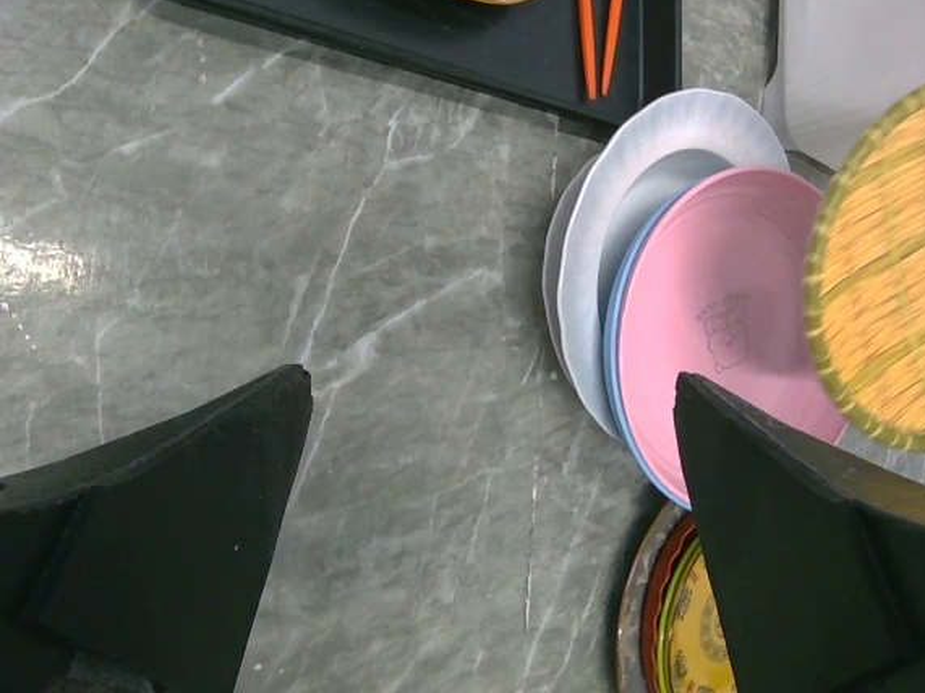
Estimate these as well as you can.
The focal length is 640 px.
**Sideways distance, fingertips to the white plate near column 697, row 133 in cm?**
Right: 10.3 cm

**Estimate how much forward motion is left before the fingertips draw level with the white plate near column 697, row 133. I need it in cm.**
21.8 cm

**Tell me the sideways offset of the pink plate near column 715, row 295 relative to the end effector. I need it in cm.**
Right: 12.1 cm

